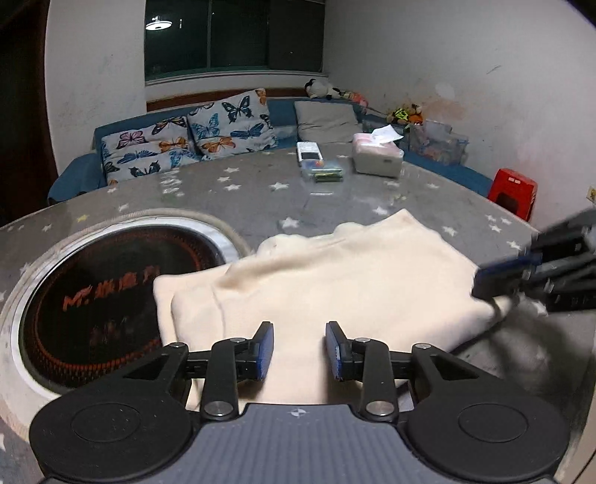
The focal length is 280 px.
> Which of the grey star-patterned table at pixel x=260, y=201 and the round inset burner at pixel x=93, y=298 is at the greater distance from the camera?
the grey star-patterned table
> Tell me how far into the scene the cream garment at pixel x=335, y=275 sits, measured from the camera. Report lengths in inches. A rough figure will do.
8 in
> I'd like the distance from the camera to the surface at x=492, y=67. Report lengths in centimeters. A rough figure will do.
127 cm
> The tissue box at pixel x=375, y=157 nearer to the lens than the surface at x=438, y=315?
no
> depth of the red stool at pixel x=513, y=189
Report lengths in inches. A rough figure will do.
51 in
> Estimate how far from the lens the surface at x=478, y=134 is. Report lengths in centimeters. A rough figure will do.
164 cm
